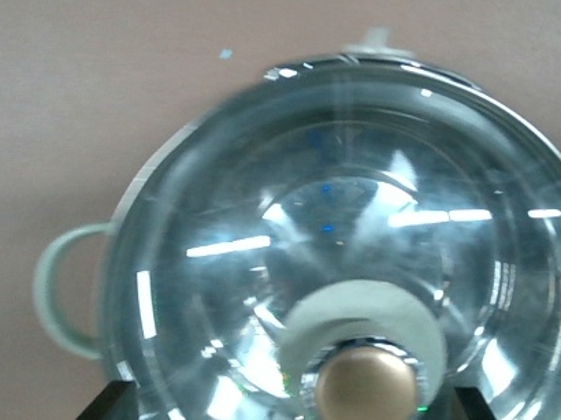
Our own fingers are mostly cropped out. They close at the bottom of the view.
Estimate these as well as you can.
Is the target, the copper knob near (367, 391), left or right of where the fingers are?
right
